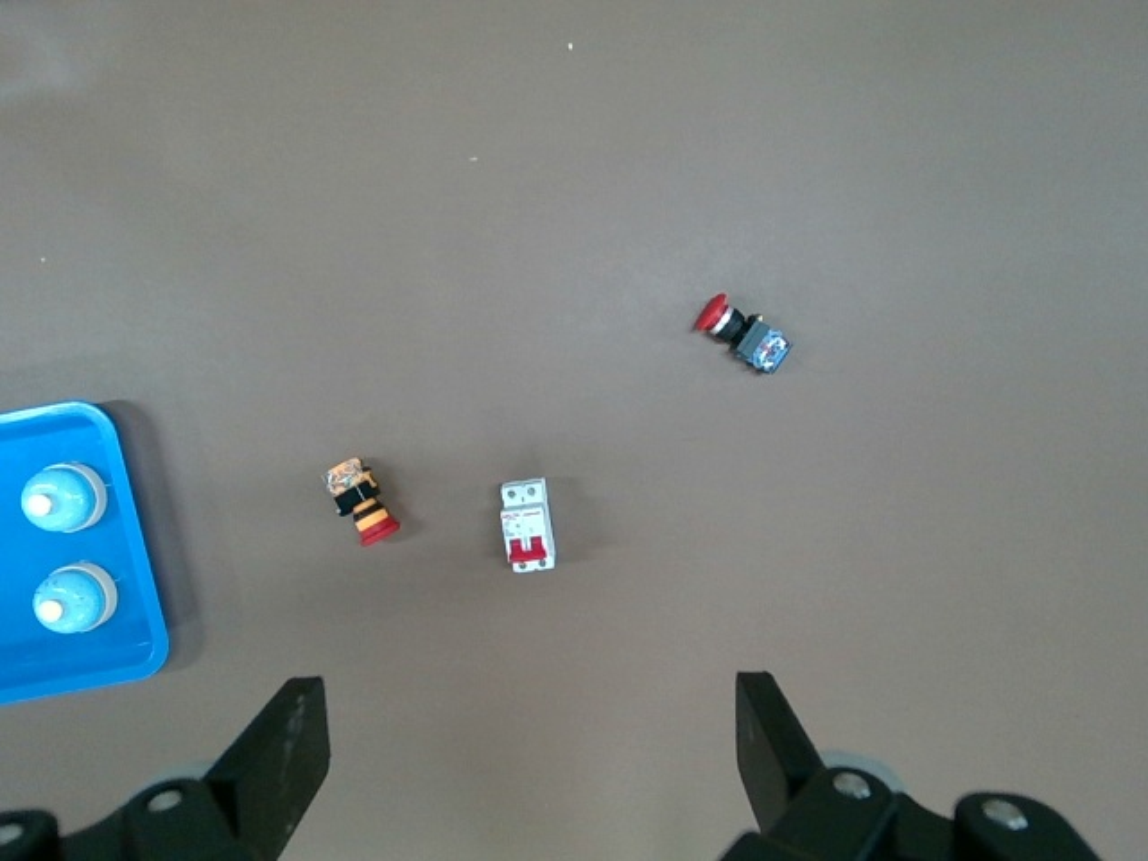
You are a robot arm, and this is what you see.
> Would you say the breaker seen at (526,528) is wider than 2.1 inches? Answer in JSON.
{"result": false}
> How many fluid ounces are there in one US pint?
16 fluid ounces
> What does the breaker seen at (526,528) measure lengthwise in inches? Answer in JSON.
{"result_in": 3.0}
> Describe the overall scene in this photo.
A robot gripper with two black fingers reaches in over a plain grey-brown surface. A few small electrical parts lie spread out in the middle, and a blue tray holding light-blue bottles with white tips sits at the left edge.
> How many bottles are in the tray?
Two bottles
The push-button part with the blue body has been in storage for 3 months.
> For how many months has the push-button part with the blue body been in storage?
It has been in storage for 3 months.
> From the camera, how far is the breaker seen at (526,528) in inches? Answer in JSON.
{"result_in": 23.0}
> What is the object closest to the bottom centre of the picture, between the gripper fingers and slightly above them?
It is a white circuit breaker with a red switch.
